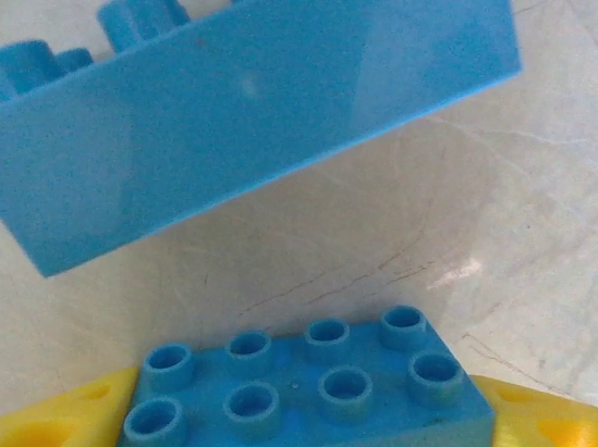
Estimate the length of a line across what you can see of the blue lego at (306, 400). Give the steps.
Physical size ≈ 6.4 cm
Opposite edges: (132, 400), (485, 400)
Size in pixels = 485 - 132 = 353 px
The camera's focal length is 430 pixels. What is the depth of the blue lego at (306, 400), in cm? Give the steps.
Distance = focal length × physical size / size in pixels = 430 × 6.4 / 353 = 7.8 cm
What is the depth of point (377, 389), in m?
0.079
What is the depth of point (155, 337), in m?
0.091
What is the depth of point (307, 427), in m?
0.072
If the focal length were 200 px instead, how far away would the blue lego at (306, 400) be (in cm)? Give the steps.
Distance = focal length × physical size / size in pixels = 200 × 6.4 / 353 = 3.6 cm
